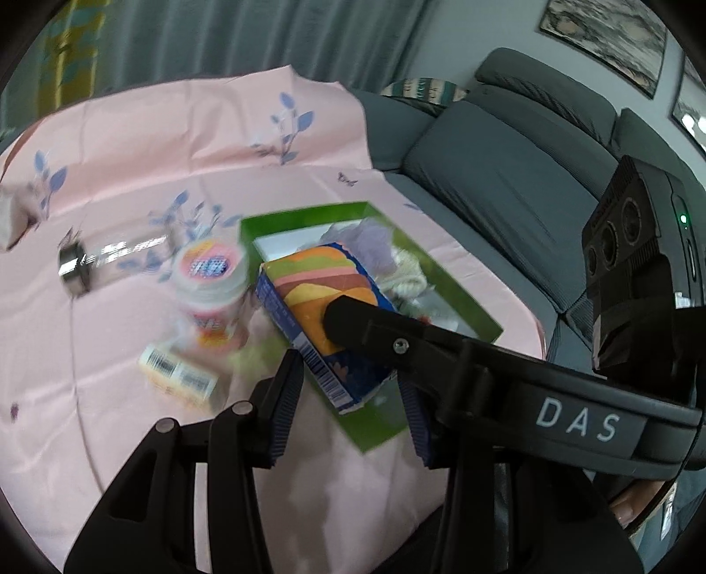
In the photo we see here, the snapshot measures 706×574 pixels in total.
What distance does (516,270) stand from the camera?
2.028 ft

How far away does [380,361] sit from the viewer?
8.4cm

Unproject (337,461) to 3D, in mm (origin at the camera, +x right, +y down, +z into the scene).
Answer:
(-14, 151, 203)

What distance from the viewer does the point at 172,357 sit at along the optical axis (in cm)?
17.5

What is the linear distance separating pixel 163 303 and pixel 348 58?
125.8 centimetres

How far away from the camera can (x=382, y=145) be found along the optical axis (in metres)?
0.752

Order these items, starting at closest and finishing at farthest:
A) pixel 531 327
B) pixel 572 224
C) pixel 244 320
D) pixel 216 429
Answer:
pixel 216 429, pixel 244 320, pixel 531 327, pixel 572 224

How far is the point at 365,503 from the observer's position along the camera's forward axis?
0.180m

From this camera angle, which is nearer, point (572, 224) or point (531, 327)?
point (531, 327)

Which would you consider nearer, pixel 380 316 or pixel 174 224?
pixel 380 316

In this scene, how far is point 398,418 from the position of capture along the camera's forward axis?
22.4 centimetres

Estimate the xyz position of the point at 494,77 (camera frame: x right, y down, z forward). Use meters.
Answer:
(0.512, -0.770, 0.656)

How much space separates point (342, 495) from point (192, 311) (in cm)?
19.5

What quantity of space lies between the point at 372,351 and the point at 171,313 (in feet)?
0.874

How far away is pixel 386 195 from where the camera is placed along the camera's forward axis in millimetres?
626

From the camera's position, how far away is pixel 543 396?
3.7 cm

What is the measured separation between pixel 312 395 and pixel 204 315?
12.4cm

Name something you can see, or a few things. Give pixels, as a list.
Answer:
- table (133, 442)
